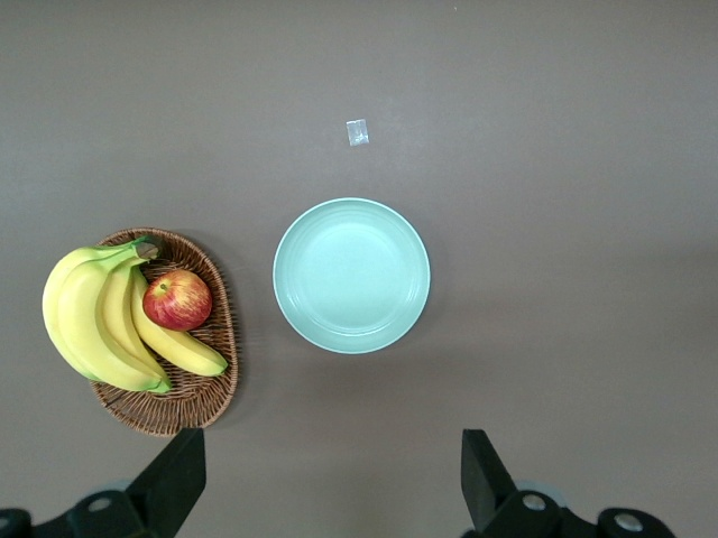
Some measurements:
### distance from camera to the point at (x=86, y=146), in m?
0.563 m

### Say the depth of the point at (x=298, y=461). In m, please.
0.611 m

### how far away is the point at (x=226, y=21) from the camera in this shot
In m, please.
0.535 m

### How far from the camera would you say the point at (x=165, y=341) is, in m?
0.539 m

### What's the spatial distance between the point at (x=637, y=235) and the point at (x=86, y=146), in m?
0.719 m

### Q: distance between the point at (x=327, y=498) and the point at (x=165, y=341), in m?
0.316 m

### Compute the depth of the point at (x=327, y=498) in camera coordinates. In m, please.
0.618 m

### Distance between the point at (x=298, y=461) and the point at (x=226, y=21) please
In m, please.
0.588 m

